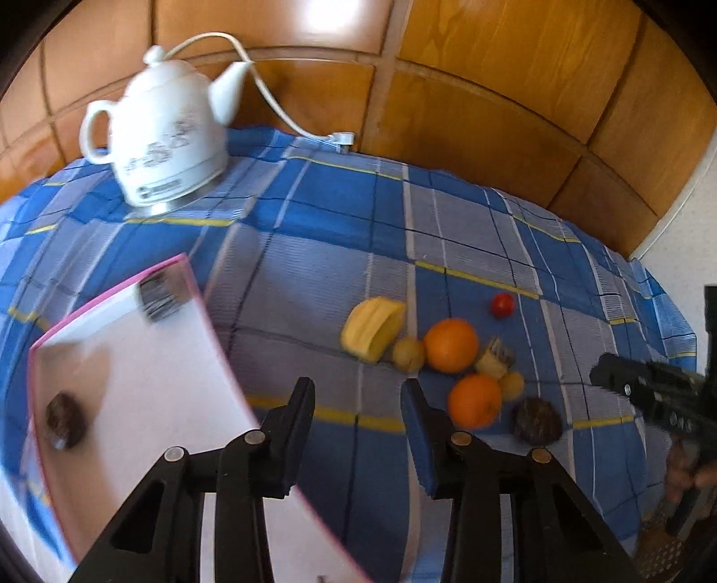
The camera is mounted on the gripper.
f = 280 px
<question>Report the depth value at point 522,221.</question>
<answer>0.363 m, roughly.</answer>
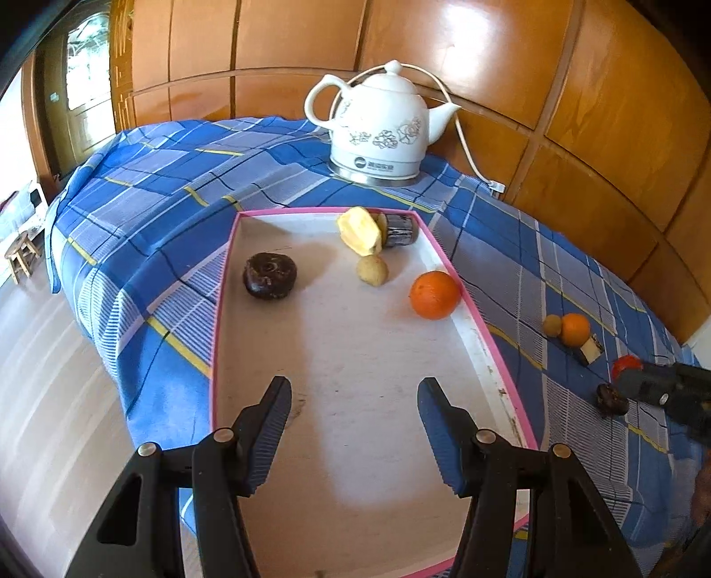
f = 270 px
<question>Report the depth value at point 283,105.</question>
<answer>0.535 m, roughly.</answer>
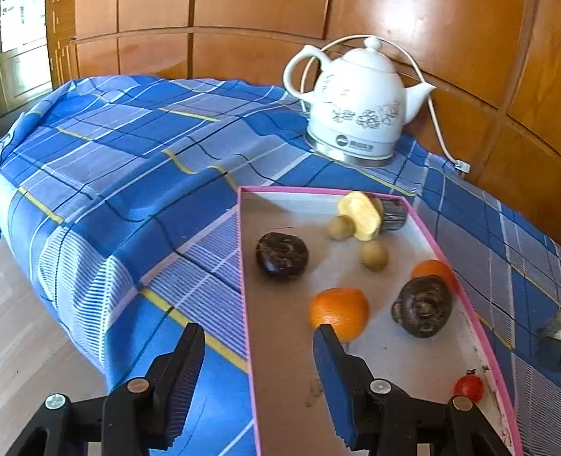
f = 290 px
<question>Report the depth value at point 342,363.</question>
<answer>0.086 m, roughly.</answer>
